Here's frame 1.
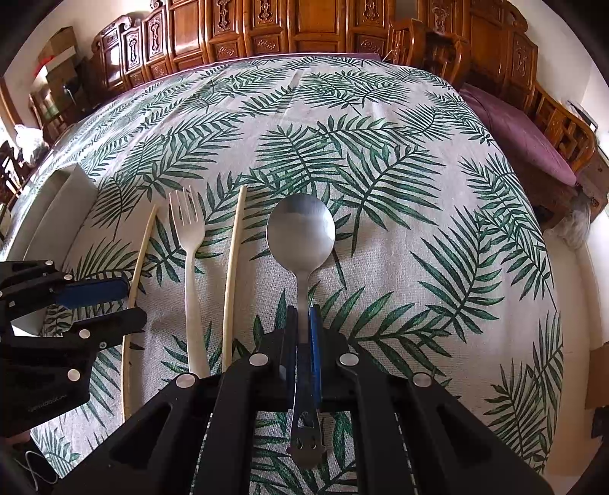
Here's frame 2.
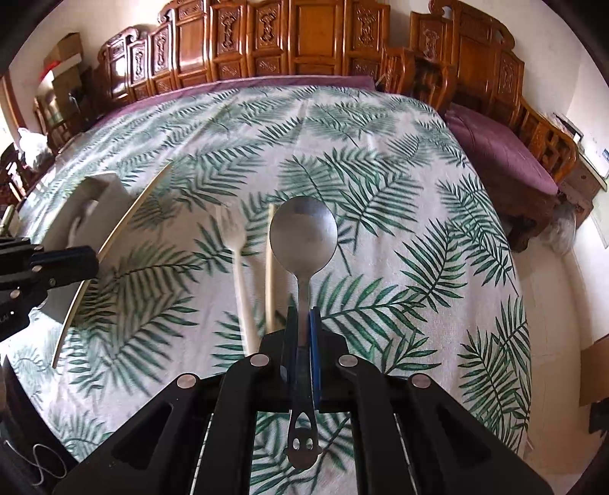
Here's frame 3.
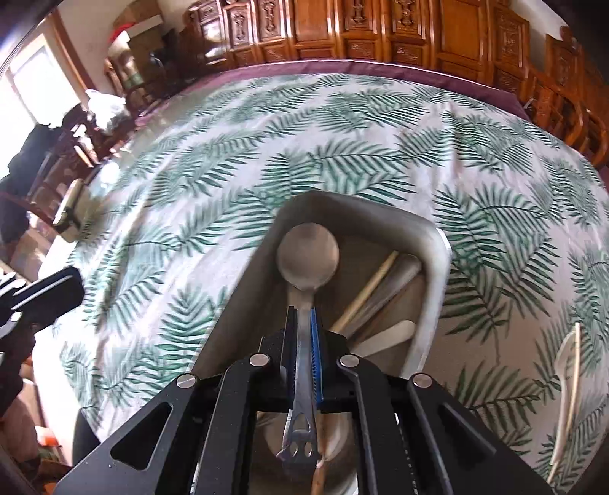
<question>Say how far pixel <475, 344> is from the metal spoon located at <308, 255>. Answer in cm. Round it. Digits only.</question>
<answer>15</answer>
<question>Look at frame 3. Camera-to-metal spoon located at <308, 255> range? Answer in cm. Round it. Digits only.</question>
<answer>16</answer>
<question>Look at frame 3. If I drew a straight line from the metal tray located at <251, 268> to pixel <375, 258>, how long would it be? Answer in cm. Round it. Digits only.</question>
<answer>10</answer>
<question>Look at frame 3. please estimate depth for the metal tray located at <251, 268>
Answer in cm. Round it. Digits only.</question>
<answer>15</answer>
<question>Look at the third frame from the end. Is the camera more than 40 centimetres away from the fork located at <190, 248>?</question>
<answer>No</answer>
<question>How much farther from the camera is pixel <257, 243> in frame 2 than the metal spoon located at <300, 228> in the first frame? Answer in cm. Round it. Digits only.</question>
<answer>8</answer>
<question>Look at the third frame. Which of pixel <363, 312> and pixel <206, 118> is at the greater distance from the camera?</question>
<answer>pixel <206, 118></answer>
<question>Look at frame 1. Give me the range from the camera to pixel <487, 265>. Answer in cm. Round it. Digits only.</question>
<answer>14</answer>
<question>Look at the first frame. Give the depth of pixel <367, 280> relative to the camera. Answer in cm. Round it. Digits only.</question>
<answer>14</answer>
